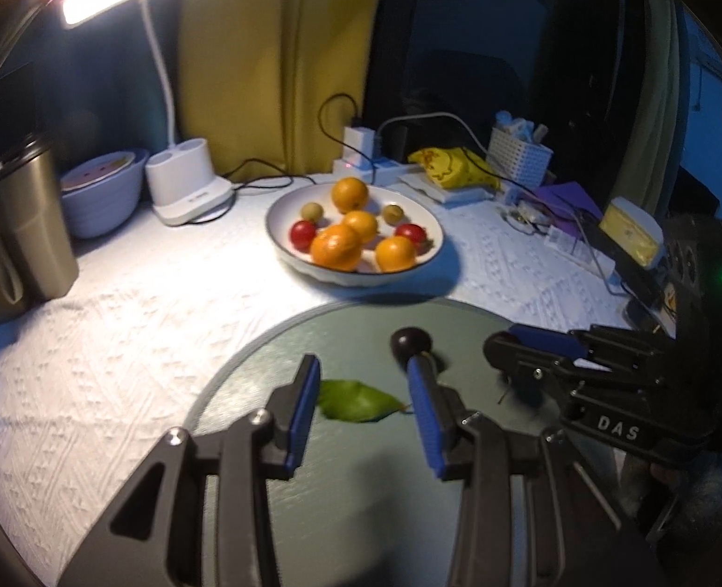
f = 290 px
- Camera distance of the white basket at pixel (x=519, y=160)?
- 412 mm
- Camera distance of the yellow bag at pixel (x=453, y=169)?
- 374 mm
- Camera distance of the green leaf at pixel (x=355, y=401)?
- 164 mm
